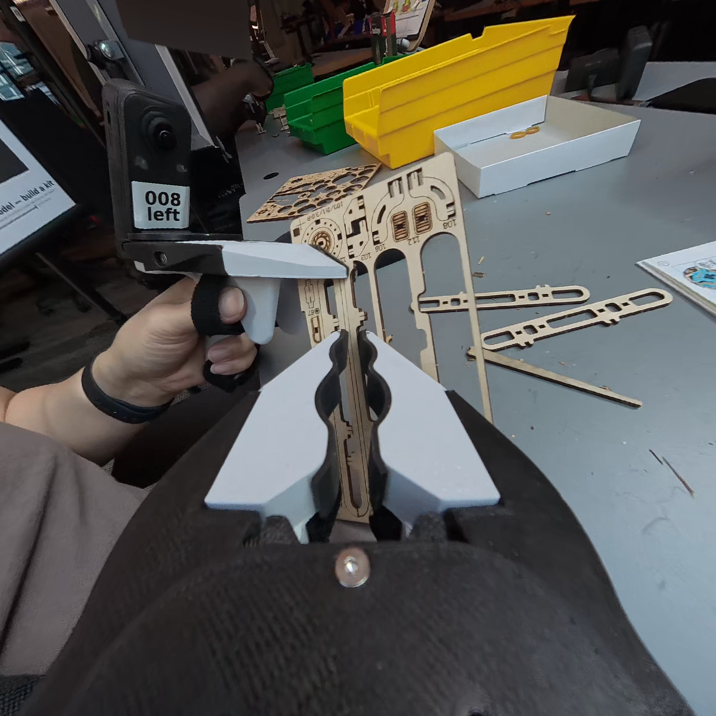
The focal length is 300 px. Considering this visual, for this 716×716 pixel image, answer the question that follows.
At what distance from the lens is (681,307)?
199mm

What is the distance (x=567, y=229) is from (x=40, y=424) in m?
0.49

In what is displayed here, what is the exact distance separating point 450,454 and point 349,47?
572.8 centimetres

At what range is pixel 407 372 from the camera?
10.3 cm

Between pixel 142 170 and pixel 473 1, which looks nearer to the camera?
pixel 142 170

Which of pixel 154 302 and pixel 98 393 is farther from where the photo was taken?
pixel 98 393

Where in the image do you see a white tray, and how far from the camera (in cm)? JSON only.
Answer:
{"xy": [542, 155], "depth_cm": 32.6}

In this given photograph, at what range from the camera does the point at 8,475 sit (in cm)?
17.4

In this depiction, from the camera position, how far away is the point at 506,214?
321 mm

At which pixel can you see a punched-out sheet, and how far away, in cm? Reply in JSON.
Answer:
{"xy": [317, 194], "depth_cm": 49.0}

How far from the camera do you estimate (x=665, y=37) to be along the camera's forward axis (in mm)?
1490

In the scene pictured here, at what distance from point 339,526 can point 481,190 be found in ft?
1.22

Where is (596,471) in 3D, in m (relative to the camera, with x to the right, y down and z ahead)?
(0.119, 0.057, 0.151)

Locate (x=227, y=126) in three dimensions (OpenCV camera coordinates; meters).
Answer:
(-0.401, -0.713, 0.924)

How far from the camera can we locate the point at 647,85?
1.501 ft

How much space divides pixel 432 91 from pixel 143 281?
45.0 centimetres

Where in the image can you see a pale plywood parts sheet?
[445,240]

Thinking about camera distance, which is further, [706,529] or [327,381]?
[706,529]

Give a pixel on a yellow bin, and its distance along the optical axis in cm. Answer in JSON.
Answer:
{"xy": [445, 89], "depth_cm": 41.8}

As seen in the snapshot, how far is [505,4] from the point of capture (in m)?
1.80

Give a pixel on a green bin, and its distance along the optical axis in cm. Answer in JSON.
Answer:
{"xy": [317, 112], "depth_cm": 59.6}

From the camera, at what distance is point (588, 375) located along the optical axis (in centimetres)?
18.4
